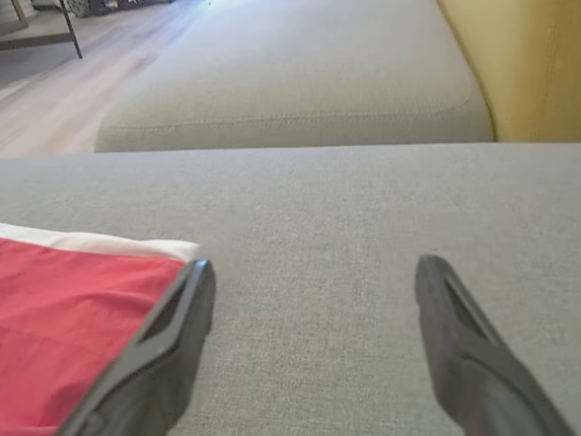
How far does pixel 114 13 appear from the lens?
317.8 centimetres

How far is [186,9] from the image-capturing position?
3.018 metres

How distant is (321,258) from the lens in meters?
0.326

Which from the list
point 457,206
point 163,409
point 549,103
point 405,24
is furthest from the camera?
point 405,24

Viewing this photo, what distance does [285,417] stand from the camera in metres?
0.238

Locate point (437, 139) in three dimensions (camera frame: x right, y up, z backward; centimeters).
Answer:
(19.2, 10.2, -64.8)

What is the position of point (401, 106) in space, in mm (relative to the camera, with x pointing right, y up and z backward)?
(144, 144, -650)

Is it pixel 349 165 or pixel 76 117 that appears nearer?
pixel 349 165

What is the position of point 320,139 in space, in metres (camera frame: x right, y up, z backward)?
(0.040, 0.102, -0.655)

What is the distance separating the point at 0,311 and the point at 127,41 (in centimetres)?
257.0

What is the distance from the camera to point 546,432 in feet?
0.218

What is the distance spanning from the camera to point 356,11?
97.7cm

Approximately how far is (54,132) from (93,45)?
3.694 feet

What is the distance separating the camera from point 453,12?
101.9cm

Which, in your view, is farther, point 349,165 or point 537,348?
point 349,165

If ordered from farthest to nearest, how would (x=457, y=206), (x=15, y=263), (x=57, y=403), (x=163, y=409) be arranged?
(x=457, y=206)
(x=15, y=263)
(x=57, y=403)
(x=163, y=409)

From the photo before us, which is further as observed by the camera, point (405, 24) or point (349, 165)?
point (405, 24)

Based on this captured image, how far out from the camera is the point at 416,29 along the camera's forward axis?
0.869 m

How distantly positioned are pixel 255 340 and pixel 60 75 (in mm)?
2206

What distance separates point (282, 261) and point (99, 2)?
3400 mm

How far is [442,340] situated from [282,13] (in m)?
1.023

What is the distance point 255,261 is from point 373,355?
10.8cm

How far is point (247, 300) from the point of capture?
302 mm
